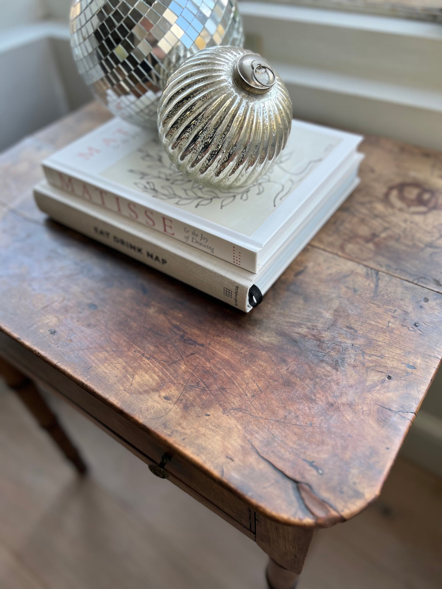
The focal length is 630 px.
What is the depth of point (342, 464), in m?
0.496
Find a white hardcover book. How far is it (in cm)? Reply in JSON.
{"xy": [185, 255], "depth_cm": 60.9}
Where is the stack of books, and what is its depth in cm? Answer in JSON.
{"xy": [194, 212], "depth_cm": 60.9}
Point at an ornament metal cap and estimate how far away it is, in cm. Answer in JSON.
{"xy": [254, 73], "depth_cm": 54.4}
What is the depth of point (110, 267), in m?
0.664
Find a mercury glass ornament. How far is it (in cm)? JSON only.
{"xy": [225, 116], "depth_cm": 55.3}
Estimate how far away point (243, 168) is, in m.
0.583
